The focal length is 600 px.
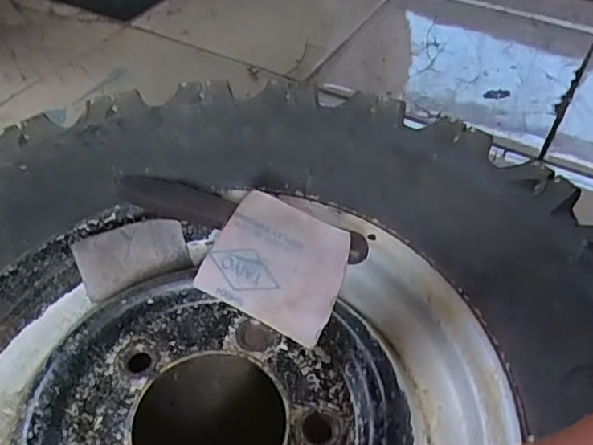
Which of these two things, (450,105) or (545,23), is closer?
(450,105)

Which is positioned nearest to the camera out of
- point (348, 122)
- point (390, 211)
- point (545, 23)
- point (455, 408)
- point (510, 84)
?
point (455, 408)

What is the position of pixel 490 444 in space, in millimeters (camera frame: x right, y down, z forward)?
(135, 155, 416)

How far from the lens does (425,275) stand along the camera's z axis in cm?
51.4

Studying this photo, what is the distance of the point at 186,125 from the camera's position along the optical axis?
614 millimetres

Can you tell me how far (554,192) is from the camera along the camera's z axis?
0.543 metres

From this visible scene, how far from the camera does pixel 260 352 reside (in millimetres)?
488

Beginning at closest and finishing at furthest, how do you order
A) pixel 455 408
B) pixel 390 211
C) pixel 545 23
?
pixel 455 408
pixel 390 211
pixel 545 23

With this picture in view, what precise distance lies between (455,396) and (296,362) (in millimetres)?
127

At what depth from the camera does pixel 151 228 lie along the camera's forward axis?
55.6 centimetres

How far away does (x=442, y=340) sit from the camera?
1.586ft

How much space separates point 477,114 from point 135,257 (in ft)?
2.329

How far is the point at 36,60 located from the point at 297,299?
855mm

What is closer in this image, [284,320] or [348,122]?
[284,320]

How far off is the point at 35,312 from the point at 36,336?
0.021 meters

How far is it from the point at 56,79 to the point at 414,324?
83.4 cm

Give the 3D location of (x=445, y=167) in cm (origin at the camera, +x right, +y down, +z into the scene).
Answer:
(13.7, -5.1, 54.7)

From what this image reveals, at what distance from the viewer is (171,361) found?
1.588 ft

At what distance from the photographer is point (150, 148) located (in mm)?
590

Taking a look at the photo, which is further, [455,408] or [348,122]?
[348,122]

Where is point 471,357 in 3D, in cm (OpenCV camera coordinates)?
(13.5, 10.5, 46.1)

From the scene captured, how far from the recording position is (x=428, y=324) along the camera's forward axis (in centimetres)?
49.8

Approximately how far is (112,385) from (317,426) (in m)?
0.165
